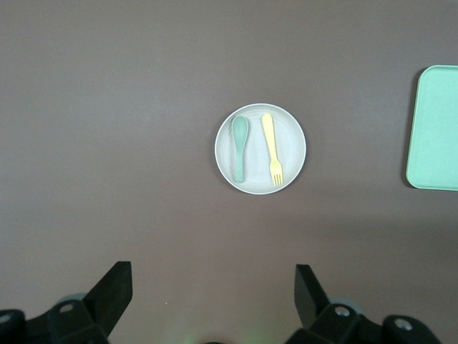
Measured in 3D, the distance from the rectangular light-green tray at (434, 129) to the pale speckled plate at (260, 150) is 381 mm.
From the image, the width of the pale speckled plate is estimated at 204 mm.
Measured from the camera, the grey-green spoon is 624 mm away.
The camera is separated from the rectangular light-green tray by 602 mm.
